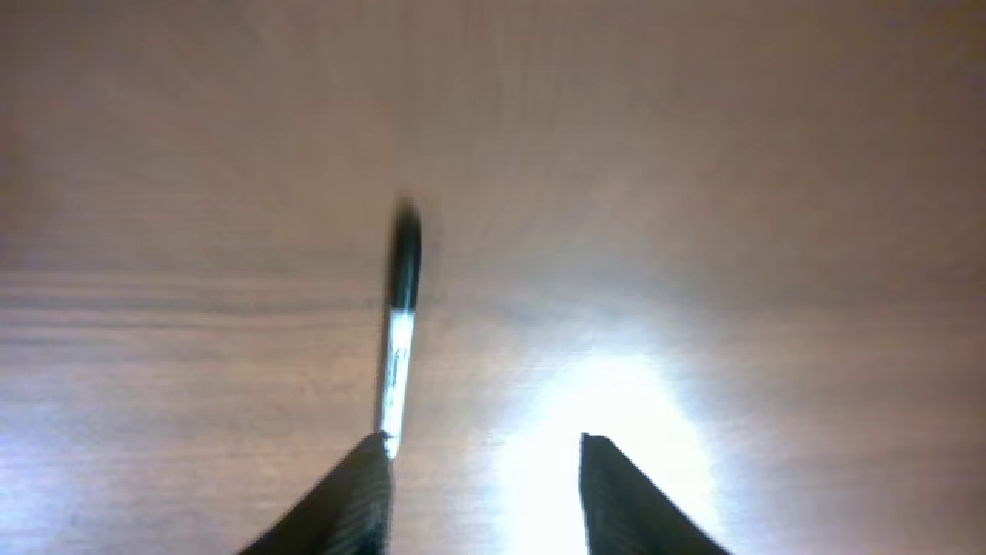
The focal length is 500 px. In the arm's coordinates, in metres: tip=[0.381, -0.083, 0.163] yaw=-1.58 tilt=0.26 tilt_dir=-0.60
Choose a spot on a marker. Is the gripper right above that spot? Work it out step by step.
Marker: at (409, 224)
Spot straight below the gripper: (442, 275)
Offset right in the picture ≈ -0.016 m
Offset up in the picture ≈ 0.027 m
Picture right, in the arm's axes = (cos(yaw), sin(yaw)) = (cos(-1.58), sin(-1.58)) = (-0.009, -1.000)
Picture up, in the arm's axes = (-sin(yaw), cos(yaw)) = (1.000, -0.009)
Move = offset right * picture right + offset up * picture up = -0.016 * (-0.009, -1.000) + 0.027 * (1.000, -0.009) = (0.027, 0.016) m
New position = tip + move = (0.381, -0.083) + (0.027, 0.016) = (0.408, -0.067) m
Distance to move = sqrt(0.027^2 + 0.016^2) = 0.031 m
Lined up (within 0.02 m)? 0.031 >= 0.02, so no
